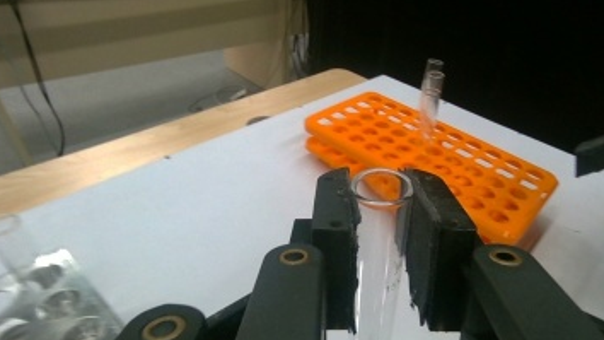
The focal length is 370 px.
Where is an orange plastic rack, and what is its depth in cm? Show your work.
Location: (365, 130)
Edge pixels: (319, 111), (535, 215)
Span in pixels = sqrt((535 - 319)**2 + (215 - 111)**2) = 240 px
Actual span ~ 24.1 cm
Distance from the camera = focal length * actual span / span in pixels = 370 * 24.1 / 240 = 37.2 cm
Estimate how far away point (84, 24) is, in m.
1.245
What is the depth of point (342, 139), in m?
0.379
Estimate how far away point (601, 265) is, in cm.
34.0
